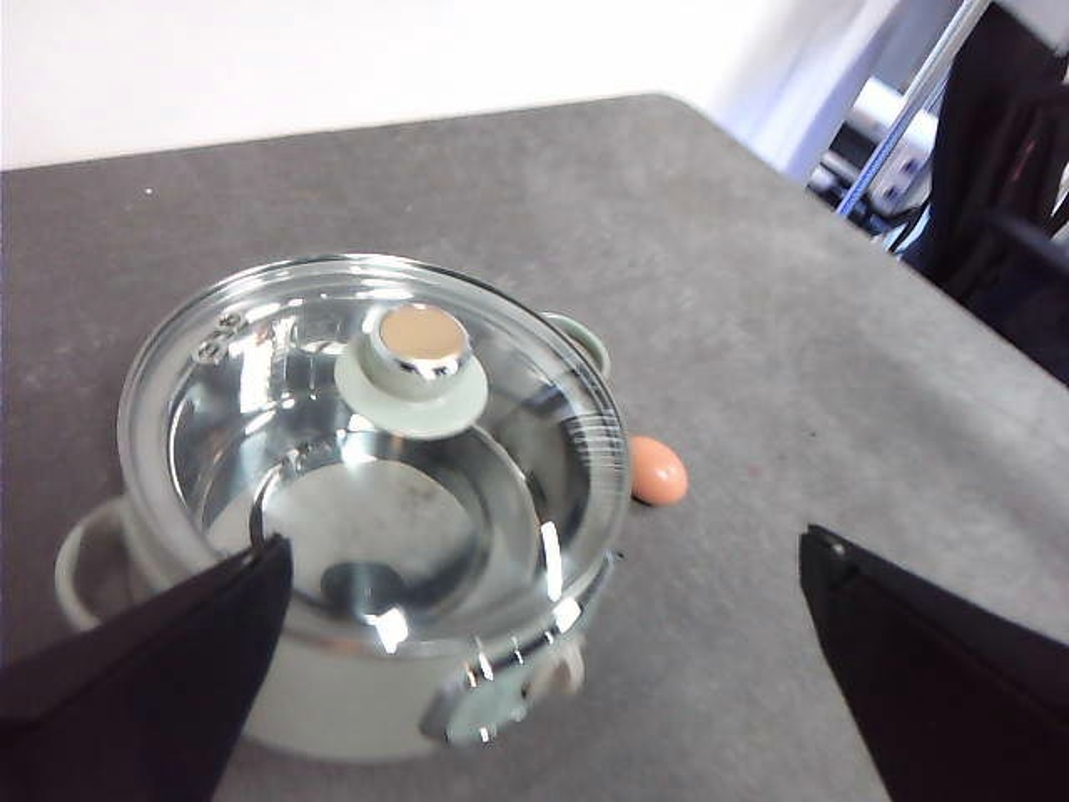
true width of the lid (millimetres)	239
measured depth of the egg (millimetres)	543
